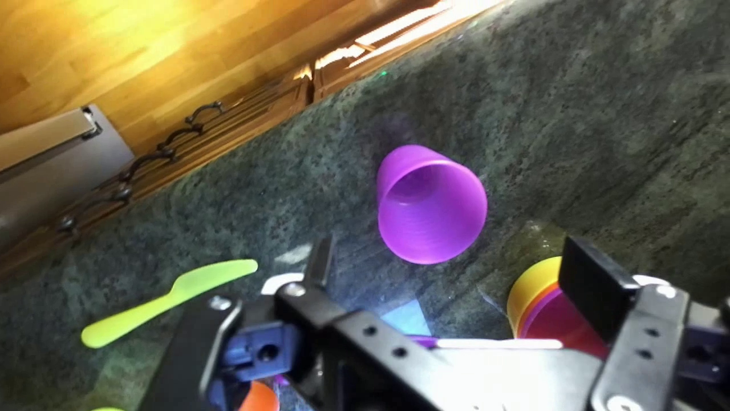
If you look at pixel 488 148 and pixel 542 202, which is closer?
pixel 488 148

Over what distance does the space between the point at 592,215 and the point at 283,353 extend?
0.376 meters

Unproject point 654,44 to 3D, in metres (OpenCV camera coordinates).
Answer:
(0.235, -0.134, 0.344)

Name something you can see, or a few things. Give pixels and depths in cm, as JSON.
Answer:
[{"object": "green knife", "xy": [170, 297], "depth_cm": 38.0}, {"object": "purple cup", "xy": [433, 205], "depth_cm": 35.6}]

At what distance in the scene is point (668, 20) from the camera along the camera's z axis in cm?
33.8

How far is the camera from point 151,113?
125.4 centimetres

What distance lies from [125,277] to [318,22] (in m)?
1.034

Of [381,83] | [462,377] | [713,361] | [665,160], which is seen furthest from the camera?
[665,160]

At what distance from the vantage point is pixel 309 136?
0.342m

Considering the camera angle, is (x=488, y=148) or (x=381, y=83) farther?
(x=488, y=148)

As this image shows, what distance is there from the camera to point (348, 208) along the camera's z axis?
0.371m

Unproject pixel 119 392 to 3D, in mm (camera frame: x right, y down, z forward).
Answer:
(-248, 185, 418)

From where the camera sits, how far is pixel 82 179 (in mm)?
1005

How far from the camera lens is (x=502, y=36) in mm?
328

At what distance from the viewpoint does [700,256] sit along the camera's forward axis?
0.439 meters

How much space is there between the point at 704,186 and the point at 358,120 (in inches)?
13.54

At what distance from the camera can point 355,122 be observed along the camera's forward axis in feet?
1.119

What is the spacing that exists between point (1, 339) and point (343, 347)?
448 millimetres
